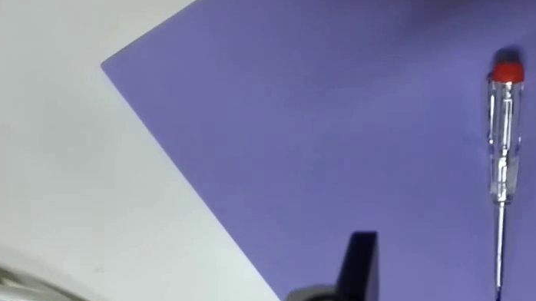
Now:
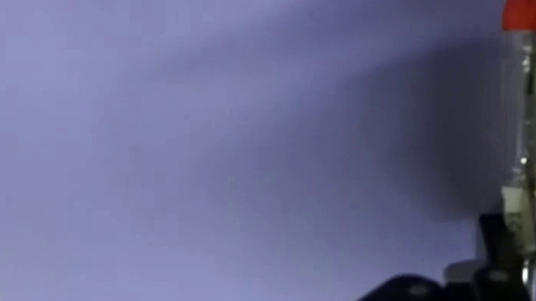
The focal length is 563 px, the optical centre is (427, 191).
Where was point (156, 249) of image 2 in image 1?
[347, 226]
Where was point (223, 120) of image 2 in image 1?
[387, 146]
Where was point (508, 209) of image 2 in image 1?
moved
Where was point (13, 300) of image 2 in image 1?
[260, 267]
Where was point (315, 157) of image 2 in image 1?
[439, 161]
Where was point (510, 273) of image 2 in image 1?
on the gripper
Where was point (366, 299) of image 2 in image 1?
on the gripper
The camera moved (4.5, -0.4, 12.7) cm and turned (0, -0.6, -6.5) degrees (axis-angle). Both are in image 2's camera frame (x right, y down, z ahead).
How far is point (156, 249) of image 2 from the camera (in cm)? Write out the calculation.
Same point in image 1: (347, 226)
Lens distortion: small
Without the rotation = (347, 226) rotated by (0, 0.6, 6.5) degrees = (350, 217)
Shift in x = 350 − 156 = 194 px
Pixels from centre = 350 − 427 = -77 px
Depth = (focal length × move right − pixels from centre × move ahead) / shift = (563 × 4.5 − (-77) × 12.7) / 194 = (2533.5 − (-977.9)) / 194 = 3511.4 / 194 = 18.1 cm
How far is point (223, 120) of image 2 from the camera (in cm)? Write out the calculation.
Same point in image 1: (387, 146)
Lens distortion: small
Without the rotation = (387, 146) rotated by (0, 0.6, 6.5) degrees = (398, 142)
Shift in x = 398 − 223 = 175 px
Pixels from centre = 398 − 427 = -29 px
Depth = (focal length × move right − pixels from centre × move ahead) / shift = (563 × 4.5 − (-29) × 12.7) / 175 = (2533.5 − (-368.3)) / 175 = 2901.8 / 175 = 16.6 cm
